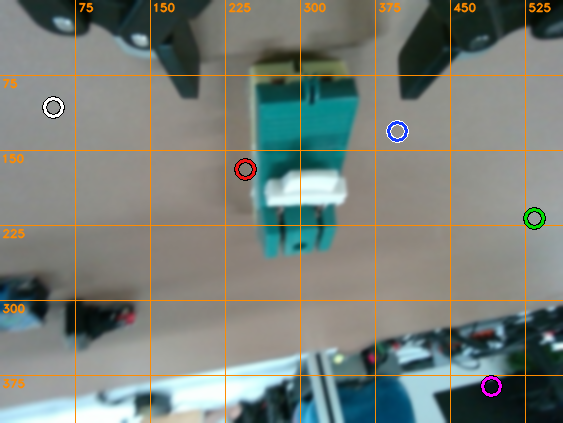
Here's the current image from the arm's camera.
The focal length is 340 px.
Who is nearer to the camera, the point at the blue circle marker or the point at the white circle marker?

The point at the white circle marker.

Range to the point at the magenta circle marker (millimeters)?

Depth: 906 mm.

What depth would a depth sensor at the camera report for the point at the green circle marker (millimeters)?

It's roughly 340 mm from the lens.

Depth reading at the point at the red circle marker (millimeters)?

The point at the red circle marker sits about 209 mm away.

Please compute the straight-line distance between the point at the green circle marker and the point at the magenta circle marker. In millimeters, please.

Estimated: 798 mm.

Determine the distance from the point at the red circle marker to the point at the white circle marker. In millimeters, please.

102 mm or so.

